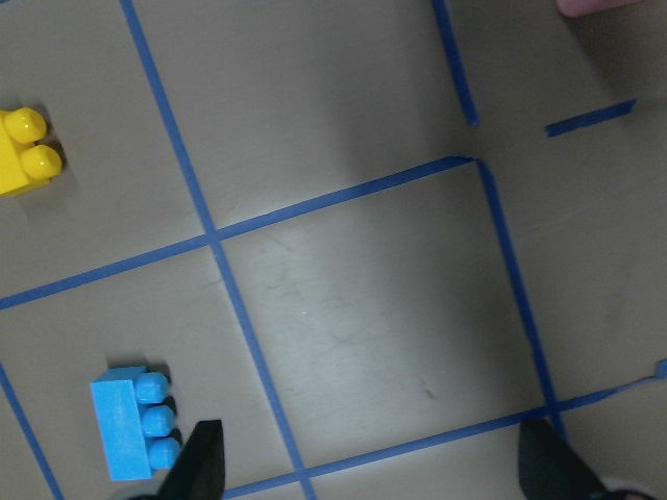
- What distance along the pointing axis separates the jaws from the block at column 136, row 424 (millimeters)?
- 251 mm
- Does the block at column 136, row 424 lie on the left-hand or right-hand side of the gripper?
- left
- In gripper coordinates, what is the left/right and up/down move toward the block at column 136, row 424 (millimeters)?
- left 190 mm; down 124 mm
